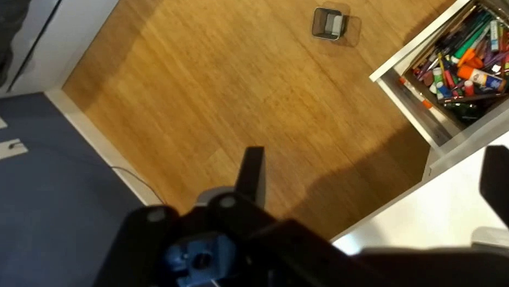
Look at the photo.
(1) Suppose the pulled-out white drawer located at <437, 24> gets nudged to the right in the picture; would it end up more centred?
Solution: No
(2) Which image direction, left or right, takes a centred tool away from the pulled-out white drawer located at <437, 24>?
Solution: Left
